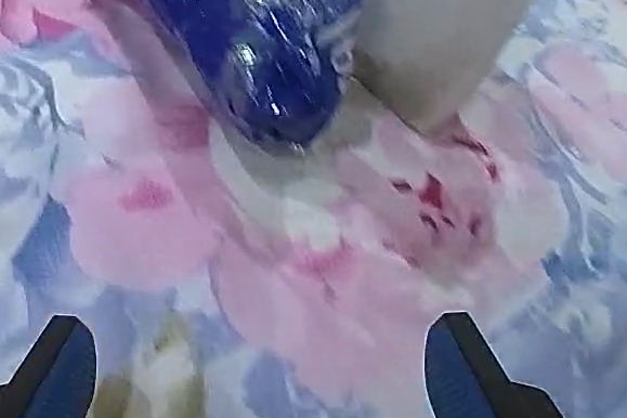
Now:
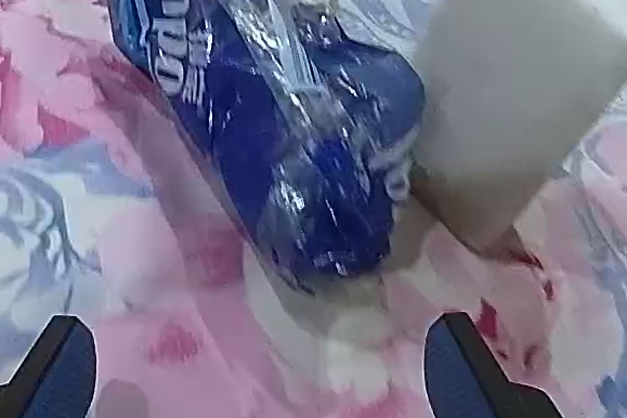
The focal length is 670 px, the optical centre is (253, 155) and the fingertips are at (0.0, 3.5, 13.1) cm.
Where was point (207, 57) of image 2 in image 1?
out of view
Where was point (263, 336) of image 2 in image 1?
[225, 190]
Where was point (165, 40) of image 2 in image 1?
out of view
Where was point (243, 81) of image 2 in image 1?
out of view
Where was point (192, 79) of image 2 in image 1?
out of view
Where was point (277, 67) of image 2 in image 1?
out of view
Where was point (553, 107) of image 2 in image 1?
out of view
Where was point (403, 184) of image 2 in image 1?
[347, 59]
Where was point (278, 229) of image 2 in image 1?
[233, 82]
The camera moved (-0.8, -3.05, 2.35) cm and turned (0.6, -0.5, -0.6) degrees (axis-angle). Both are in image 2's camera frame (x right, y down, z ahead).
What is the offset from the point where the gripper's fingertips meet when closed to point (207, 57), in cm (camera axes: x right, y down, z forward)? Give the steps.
Same point in image 1: out of view, so can't triangulate
Depth ≈ 15.0 cm
Right of the camera = (x − centre x) × depth ÷ focal length = (207 − 253) × 15.0 ÷ 670 = -1.0 cm
Down from the camera = (y − centre y) × depth ÷ focal length = (57 − 155) × 15.0 ÷ 670 = -2.2 cm
Offset = (right, down, depth) − fingertips = (-1.0, -2.2, 15.0) − (0.0, 3.5, 13.1) = (-1.0, -5.7, 1.9) cm
If I closed now, would that point be between the fingertips? no
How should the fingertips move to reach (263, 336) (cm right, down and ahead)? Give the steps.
Same point in image 1: (225, 190)
Lens distortion: small
With the camera's turn undone = (225, 190) rotated by (-0.6, 0.5, 0.6) degrees = (230, 197)
Shift in y = 197 − 336 = -139 px
Pixels from centre = 197 − 155 = 42 px
Depth = (focal length × move down − pixels from centre × move ahead) ÷ shift = (670 × (-3.05) − 42 × 2.35) ÷ (-139) = (-2043.5 − 98.7) ÷ (-139) = -2142.2 ÷ (-139) = 15.4 cm
Right of the camera = (x − centre x) × depth ÷ focal length = (263 − 253) × 15.4 ÷ 670 = 0.2 cm
Down from the camera = (y − centre y) × depth ÷ focal length = (336 − 155) × 15.4 ÷ 670 = 4.2 cm
Offset = (right, down, depth) − fingertips = (0.2, 4.2, 15.4) − (0.0, 3.5, 13.1) = (0.2, 0.7, 2.3) cm
If I closed now, would that point be between the fingertips? no
